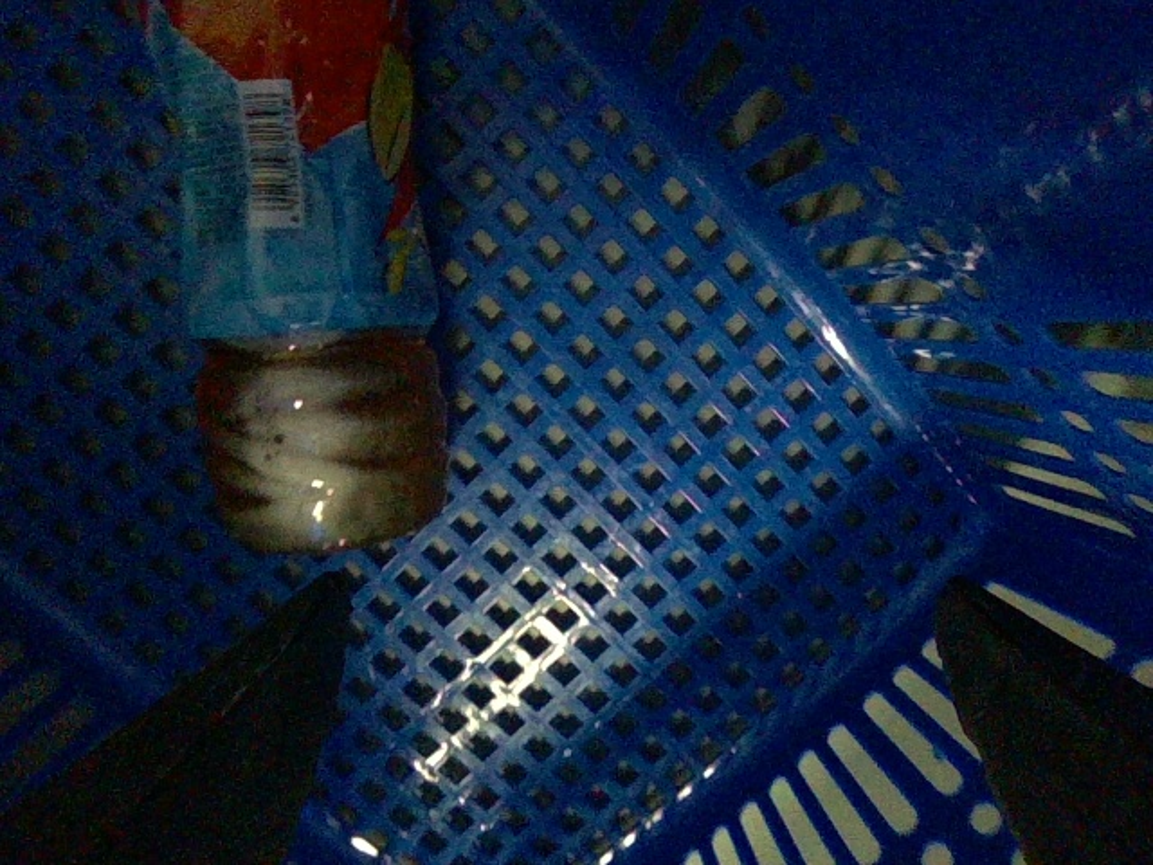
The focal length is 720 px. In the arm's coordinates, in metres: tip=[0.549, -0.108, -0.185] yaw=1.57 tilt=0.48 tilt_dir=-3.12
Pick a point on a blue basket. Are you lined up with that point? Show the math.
Blue basket: at (651, 647)
Going straight down, the gripper lands at: (604, 490)
Offset right in the picture ≈ 0.018 m
Offset up in the picture ≈ -0.056 m
Picture right, in the arm's axes = (cos(yaw), sin(yaw)) = (cos(1.57), sin(1.57)) = (0.001, 1.000)
Picture up, in the arm's axes = (-sin(yaw), cos(yaw)) = (-1.000, 0.001)
Move = offset right × picture right + offset up × picture up = 0.018 × (0.001, 1.000) + (-0.056) × (-1.000, 0.001) = (0.056, 0.018) m
Goal = tip + move = (0.549, -0.108) + (0.056, 0.018) = (0.605, -0.090) m
Distance to move = √(0.056² + 0.018²) = 0.059 m
Lined up (within 0.02 m)? 0.059 ≥ 0.02, so no
